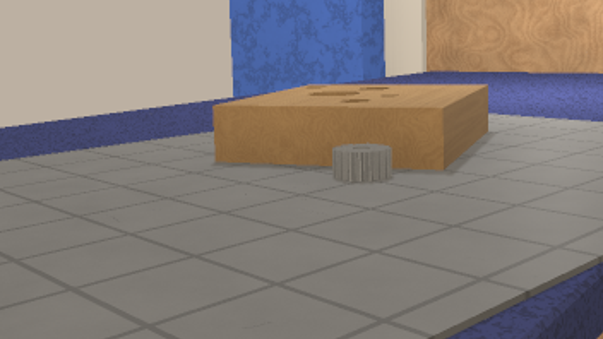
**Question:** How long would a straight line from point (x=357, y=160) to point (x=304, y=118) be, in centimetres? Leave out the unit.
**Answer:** 7.0

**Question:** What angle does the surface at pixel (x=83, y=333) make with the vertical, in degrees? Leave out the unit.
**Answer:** 90

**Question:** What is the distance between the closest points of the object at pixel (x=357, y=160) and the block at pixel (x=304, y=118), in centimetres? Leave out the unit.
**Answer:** 0.9

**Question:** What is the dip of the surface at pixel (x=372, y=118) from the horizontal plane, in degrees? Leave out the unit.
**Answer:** 90

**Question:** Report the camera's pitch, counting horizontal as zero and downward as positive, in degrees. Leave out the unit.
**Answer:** 11

